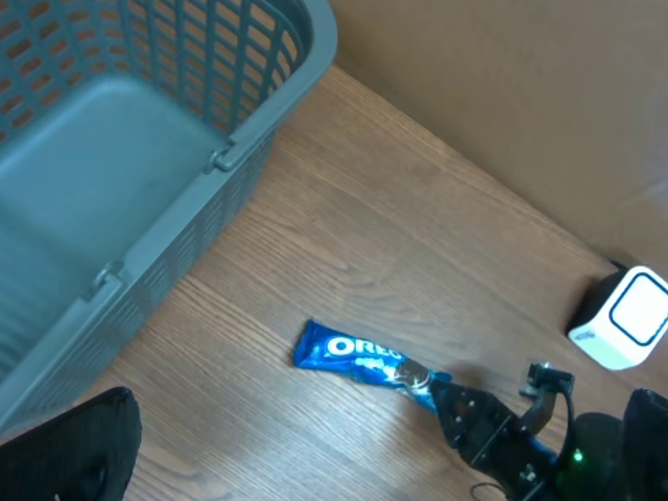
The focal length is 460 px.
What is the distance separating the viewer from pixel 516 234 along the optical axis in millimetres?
659

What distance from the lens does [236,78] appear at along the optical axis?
0.466 meters

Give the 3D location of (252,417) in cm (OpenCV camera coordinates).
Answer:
(-8.9, 18.3, 51.0)

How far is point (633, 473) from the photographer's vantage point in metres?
0.078

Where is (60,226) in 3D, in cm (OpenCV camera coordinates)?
(-29.7, -2.6, 52.5)

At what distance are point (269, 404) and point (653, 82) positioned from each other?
541 millimetres

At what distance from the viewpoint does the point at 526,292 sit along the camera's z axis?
63.2cm

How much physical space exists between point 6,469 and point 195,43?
0.464 m

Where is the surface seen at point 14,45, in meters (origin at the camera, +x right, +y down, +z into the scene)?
(-0.297, -0.191, 0.455)

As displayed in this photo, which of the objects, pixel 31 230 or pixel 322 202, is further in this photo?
pixel 322 202

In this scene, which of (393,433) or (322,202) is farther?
(322,202)

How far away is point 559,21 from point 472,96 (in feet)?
0.506

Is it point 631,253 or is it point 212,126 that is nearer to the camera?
point 212,126

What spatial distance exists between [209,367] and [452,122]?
1.534ft

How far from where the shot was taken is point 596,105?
20.06 inches

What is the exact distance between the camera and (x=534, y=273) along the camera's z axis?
2.119ft

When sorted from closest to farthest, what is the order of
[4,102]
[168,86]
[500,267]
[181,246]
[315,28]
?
1. [315,28]
2. [181,246]
3. [4,102]
4. [168,86]
5. [500,267]

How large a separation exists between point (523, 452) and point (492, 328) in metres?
0.214

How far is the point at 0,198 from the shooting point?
0.522 m

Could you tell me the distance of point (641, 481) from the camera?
0.250 feet

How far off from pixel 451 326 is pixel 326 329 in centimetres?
17.2

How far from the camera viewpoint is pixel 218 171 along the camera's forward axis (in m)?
0.296

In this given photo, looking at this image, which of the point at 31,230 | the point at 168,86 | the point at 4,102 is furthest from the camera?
the point at 168,86
